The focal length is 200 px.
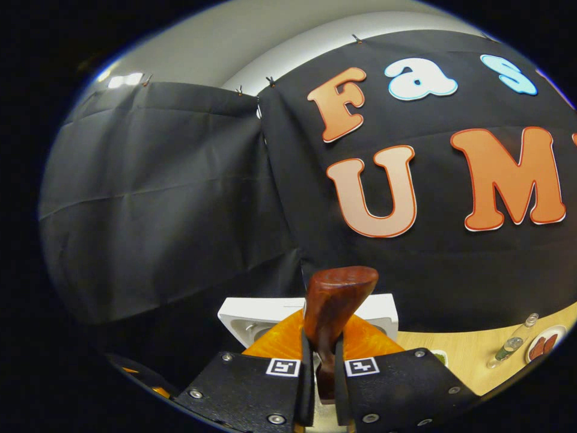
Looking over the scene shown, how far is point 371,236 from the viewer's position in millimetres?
613

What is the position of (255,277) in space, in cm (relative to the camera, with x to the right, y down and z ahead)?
(-14.1, 27.4, 73.3)

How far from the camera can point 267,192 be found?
2.869 feet

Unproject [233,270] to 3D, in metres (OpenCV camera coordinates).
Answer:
(-0.214, 0.226, 0.683)

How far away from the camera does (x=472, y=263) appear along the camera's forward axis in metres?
0.35

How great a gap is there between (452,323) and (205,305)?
0.88 m

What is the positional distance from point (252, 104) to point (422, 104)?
0.87 metres

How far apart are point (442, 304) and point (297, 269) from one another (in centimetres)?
64.8

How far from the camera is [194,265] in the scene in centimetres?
59.6

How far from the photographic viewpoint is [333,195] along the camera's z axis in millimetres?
716

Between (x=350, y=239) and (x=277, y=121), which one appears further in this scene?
(x=277, y=121)

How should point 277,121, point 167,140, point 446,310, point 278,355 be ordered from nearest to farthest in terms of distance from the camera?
1. point 278,355
2. point 446,310
3. point 167,140
4. point 277,121

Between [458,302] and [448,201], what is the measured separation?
0.38 meters

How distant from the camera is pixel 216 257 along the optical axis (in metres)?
0.66

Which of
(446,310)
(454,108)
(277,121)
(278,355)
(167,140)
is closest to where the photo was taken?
(278,355)

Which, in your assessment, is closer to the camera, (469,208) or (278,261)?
(469,208)

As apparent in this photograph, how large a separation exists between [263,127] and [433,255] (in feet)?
3.27

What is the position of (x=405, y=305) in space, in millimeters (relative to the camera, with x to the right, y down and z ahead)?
(411, 371, 536)

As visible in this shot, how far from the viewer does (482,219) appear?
1.041 feet

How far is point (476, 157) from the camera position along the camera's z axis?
0.30m

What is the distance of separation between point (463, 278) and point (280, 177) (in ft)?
2.80

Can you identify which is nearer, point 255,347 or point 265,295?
point 255,347

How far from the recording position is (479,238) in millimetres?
327
